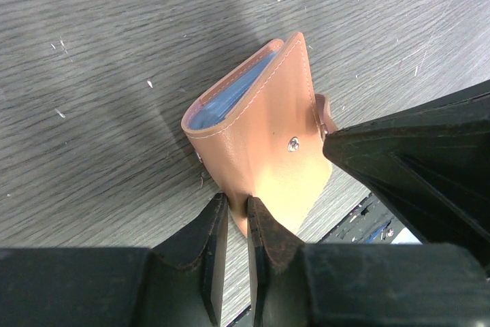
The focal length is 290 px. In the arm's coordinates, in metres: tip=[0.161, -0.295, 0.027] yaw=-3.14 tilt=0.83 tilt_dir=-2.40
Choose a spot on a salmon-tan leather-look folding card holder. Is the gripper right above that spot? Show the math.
Salmon-tan leather-look folding card holder: at (256, 124)
Where the gripper would land: (234, 200)
Gap right in the picture ≈ 0.002 m
Gap up in the picture ≈ 0.041 m
Picture right, in the arm's axes = (cos(yaw), sin(yaw)) = (cos(-3.14), sin(-3.14)) = (-1.000, -0.002)
Picture up, in the arm's axes = (-sin(yaw), cos(yaw)) = (0.002, -1.000)
Move = gap right × picture right + gap up × picture up = 0.002 × (-1.000, -0.002) + 0.041 × (0.002, -1.000) = (-0.002, -0.041) m
New position = tip + move = (0.161, -0.295) + (-0.002, -0.041) = (0.159, -0.336) m
Length of the move = √((-0.002)² + (-0.041)²) = 0.041 m
Lined up (within 0.02 m)? 0.041 ≥ 0.02, so no
